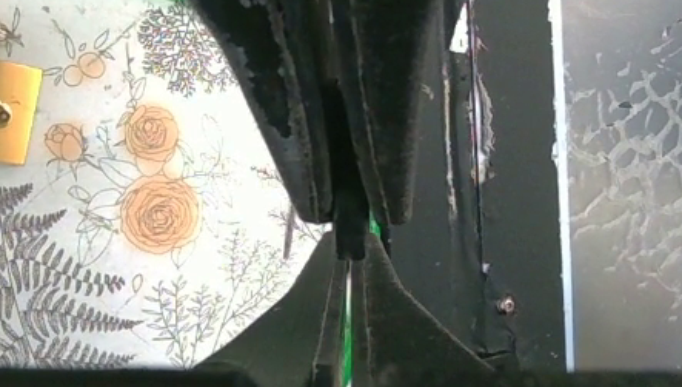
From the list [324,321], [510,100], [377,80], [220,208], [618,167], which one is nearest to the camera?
[377,80]

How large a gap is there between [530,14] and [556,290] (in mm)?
176

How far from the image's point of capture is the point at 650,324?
46.2 centimetres

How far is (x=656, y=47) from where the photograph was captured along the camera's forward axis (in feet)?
1.433

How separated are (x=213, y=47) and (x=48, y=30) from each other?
0.077 m

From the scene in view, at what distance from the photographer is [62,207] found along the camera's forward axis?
12.67 inches

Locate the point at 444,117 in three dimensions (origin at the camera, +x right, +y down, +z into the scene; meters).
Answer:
(0.061, -0.045, 0.388)

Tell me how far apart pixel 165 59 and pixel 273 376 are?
0.281m

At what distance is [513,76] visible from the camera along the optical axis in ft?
1.305

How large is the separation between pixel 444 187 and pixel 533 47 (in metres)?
0.104

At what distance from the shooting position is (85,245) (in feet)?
1.074

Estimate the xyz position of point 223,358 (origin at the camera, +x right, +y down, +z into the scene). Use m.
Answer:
(-0.014, 0.020, 0.083)

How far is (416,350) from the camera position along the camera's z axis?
3.29 inches

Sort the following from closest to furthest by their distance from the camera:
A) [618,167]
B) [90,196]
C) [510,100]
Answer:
[90,196] < [510,100] < [618,167]

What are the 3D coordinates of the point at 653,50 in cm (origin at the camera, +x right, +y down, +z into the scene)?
(21.2, -9.7, 43.6)

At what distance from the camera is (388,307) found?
0.100 meters

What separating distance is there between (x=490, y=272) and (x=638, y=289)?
0.407ft

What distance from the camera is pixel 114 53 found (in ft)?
1.054

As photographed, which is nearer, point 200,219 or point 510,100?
point 200,219

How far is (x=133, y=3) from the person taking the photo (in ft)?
1.056

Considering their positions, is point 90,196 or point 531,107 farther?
point 531,107

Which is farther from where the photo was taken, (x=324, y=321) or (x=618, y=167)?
(x=618, y=167)

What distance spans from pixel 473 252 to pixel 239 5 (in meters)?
0.357
